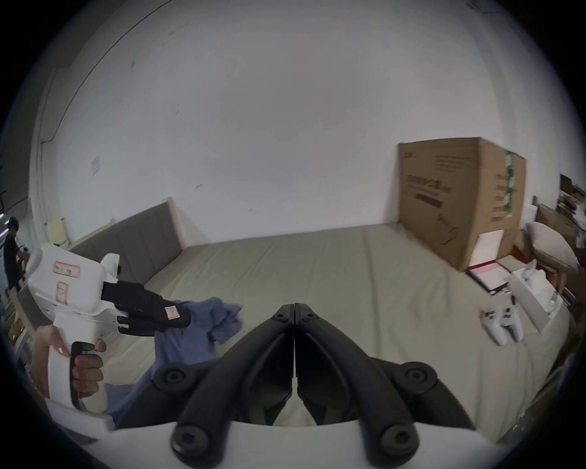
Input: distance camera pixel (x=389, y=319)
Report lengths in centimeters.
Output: around 38.0cm
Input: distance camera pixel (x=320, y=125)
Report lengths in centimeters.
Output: around 82.5cm
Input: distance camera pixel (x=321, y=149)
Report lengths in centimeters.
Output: around 87.9cm
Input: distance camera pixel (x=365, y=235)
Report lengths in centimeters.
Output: around 87.5cm
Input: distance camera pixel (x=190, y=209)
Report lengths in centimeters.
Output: around 103.7cm
